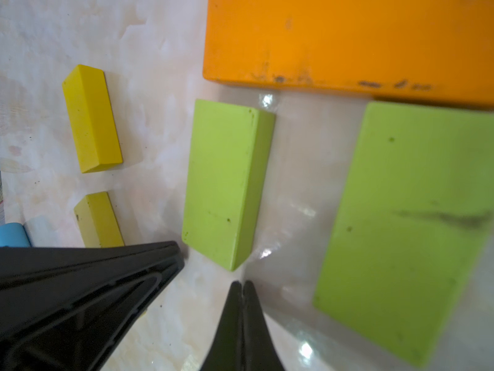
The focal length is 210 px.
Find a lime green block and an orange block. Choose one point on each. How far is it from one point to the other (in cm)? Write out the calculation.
Lime green block: at (438, 161), depth ≈ 4.8 cm
Orange block: at (450, 52), depth ≈ 4.5 cm
Offset in the image plane ≈ 2.2 cm
Depth offset = 4.8 - 4.5 = 0.3 cm
Total distance = √(offset in the image plane² + depth offset²) = √(2.2² + 0.3²) = 2.2 cm
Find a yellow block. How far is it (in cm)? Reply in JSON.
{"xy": [84, 84], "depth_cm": 13.0}
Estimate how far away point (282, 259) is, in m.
0.088
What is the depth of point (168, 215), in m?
0.123
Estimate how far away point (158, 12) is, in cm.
10.9
